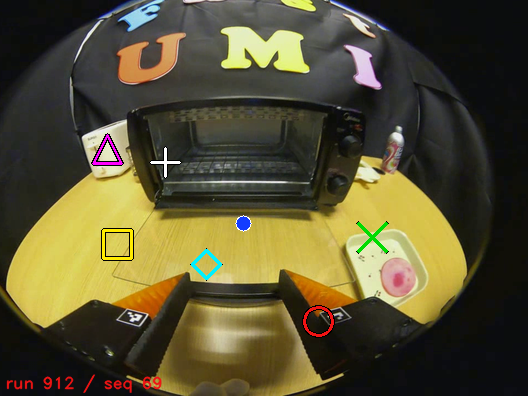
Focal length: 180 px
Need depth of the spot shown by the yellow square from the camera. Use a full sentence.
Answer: Measured from the camera, the spot shown by the yellow square is 20.1 centimetres away.
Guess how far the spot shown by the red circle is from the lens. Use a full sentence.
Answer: In this image, the depth of the spot shown by the red circle is roughly 6.8 centimetres.
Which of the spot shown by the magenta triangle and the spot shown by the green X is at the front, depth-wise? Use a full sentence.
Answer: Of the two, the spot shown by the magenta triangle and the spot shown by the green X, the one nearest the camera is the spot shown by the green X.
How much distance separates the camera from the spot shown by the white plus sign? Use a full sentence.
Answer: The estimated depth of the spot shown by the white plus sign from the camera is 26.9 centimetres.
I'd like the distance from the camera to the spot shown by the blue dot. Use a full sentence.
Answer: The distance between the camera and the spot shown by the blue dot comes out to 27.9 centimetres.
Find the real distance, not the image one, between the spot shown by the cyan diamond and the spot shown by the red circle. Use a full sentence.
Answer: Between the spot shown by the cyan diamond and the spot shown by the red circle, the distance is 17.5 centimetres.
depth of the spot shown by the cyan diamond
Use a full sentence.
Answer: The spot shown by the cyan diamond has a depth from the camera of 20.6 centimetres.
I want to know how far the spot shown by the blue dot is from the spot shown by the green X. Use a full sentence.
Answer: The spot shown by the blue dot and the spot shown by the green X are 22.2 centimetres apart.
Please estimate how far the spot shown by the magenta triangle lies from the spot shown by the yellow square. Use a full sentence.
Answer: The direct distance between the spot shown by the magenta triangle and the spot shown by the yellow square works out to 32.1 centimetres.
